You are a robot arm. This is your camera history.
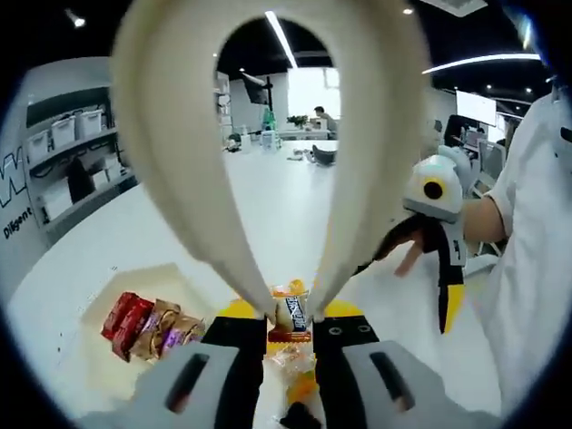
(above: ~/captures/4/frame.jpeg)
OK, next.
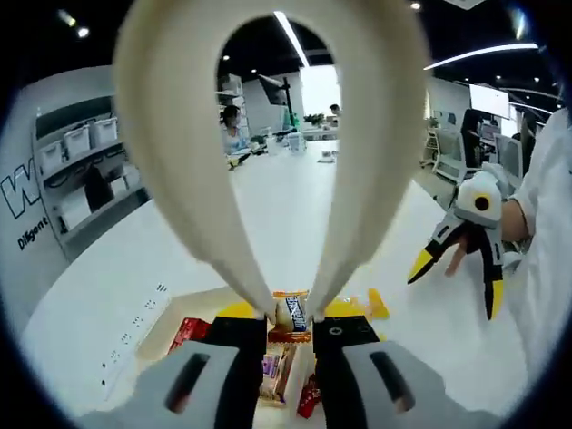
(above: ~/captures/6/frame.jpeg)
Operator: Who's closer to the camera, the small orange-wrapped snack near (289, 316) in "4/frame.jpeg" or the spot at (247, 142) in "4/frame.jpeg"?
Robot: The small orange-wrapped snack near (289, 316) in "4/frame.jpeg".
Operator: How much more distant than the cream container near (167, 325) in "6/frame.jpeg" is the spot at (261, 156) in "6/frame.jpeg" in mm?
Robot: The gap is 1079 mm.
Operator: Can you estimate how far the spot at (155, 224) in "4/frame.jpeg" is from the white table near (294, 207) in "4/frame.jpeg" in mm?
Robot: They're about 353 mm apart.
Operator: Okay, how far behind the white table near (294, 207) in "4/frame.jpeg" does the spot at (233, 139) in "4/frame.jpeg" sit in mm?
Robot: Looks like 916 mm.
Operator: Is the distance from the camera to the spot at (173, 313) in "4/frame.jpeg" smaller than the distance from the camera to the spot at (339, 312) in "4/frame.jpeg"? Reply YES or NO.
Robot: NO
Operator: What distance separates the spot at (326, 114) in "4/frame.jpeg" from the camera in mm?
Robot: 3378 mm or so.
